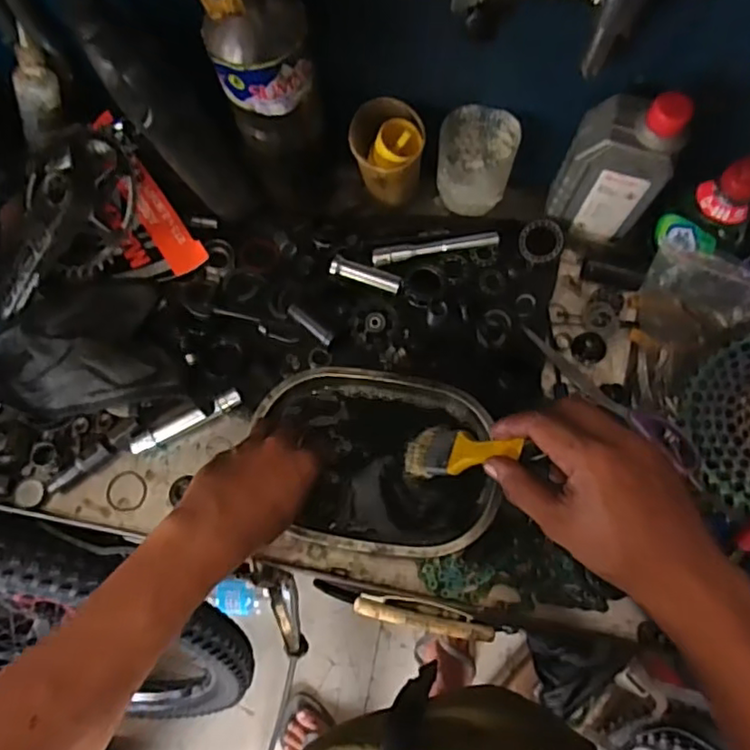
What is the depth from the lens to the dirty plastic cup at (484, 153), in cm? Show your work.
Edges: (477, 104), (477, 216)
True span across the line of sight ≈ 10.8 cm
Span in pixels = 216 - 104 = 112 px
Focal length ≈ 630 px
Depth = focal length × true span / span in pixels = 630 × 10.8 / 112 = 60.8 cm
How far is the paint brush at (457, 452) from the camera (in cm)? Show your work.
Edges: (404, 455), (524, 444)
True span across the line of sight ≈ 9.3 cm
Span in pixels = √((524 - 404)² + (455 - 444)²) = 121 px
Depth = focal length × true span / span in pixels = 630 × 9.3 / 121 = 48.4 cm
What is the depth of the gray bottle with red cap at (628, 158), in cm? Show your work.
Edges: (668, 91), (597, 242)
True span across the line of sight ≈ 14.5 cm
Span in pixels = √((668 - 597)² + (242 - 91)²) = 167 px
Depth = focal length × true span / span in pixels = 630 × 14.5 / 167 = 54.7 cm
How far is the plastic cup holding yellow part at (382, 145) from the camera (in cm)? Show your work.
Edges: (386, 97), (386, 205)
True span across the line of sight ≈ 10.5 cm
Span in pixels = 205 - 97 = 108 px
Depth = focal length × true span / span in pixels = 630 × 10.5 / 108 = 61.2 cm
